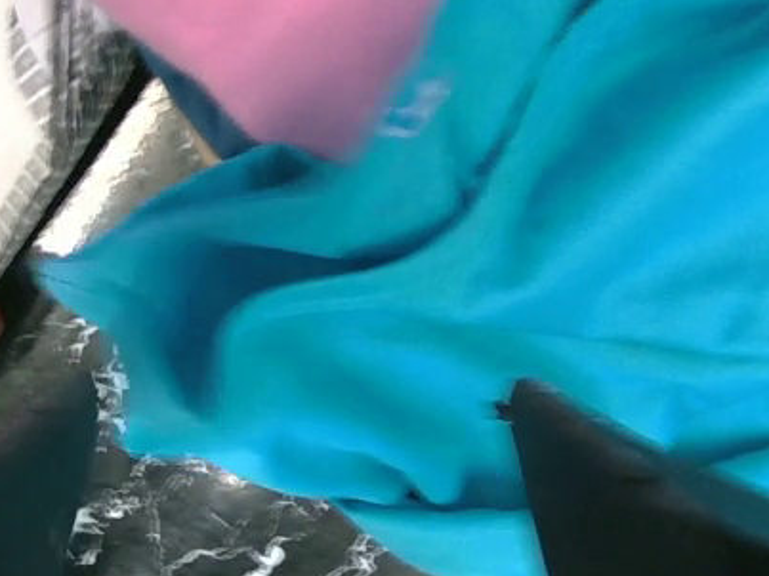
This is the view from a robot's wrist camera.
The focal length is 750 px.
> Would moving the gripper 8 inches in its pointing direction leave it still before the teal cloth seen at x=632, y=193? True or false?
False.
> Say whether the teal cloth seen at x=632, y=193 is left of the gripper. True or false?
False.
